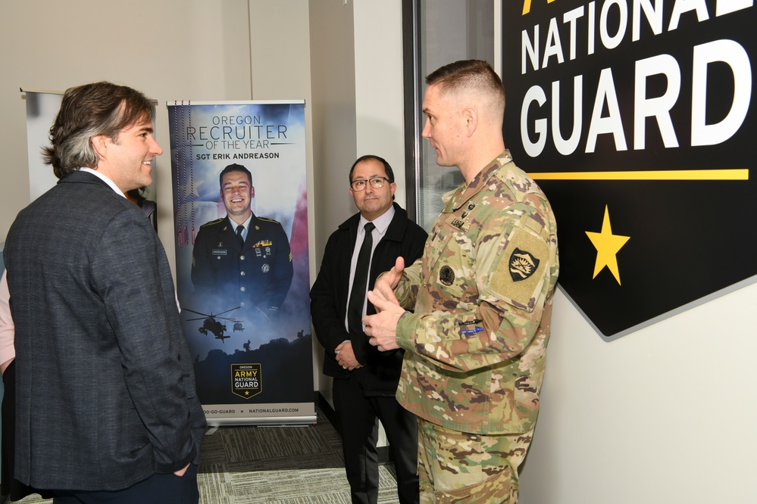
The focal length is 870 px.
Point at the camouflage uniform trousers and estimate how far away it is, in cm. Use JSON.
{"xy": [468, 465], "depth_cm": 239.1}
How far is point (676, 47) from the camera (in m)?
2.051
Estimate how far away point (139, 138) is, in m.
2.338
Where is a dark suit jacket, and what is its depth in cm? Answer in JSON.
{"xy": [339, 290], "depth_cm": 337.8}
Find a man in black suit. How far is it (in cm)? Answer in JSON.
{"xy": [349, 340], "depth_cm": 326.2}
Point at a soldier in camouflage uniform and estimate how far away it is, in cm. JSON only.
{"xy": [472, 300], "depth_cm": 234.8}
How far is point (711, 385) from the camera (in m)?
1.996
